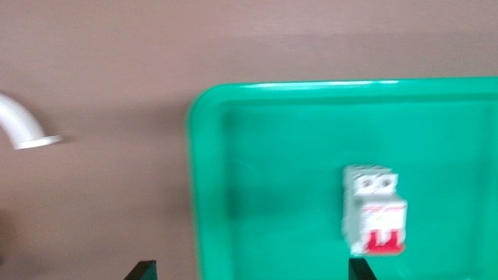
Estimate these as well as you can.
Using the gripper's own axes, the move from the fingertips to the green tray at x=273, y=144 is 1.2 centimetres to the right, 4.2 centimetres up and 16.5 centimetres forward.
